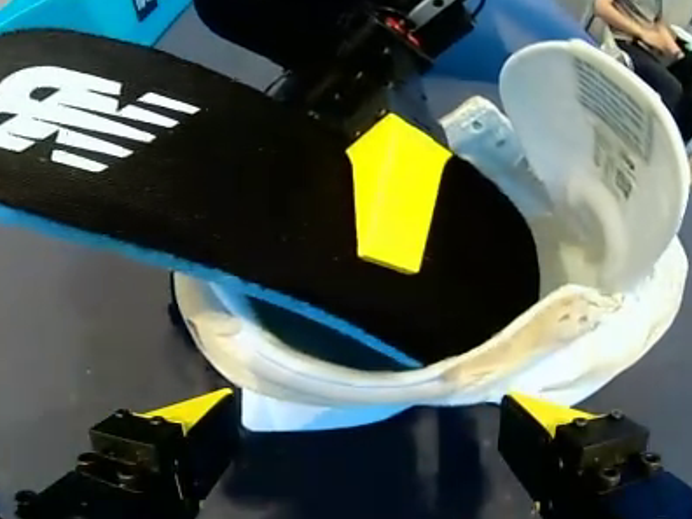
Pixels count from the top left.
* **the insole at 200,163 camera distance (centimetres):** 7.2
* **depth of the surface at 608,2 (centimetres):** 106.7
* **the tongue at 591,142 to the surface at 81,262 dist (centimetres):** 30.4
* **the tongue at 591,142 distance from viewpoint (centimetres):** 9.3
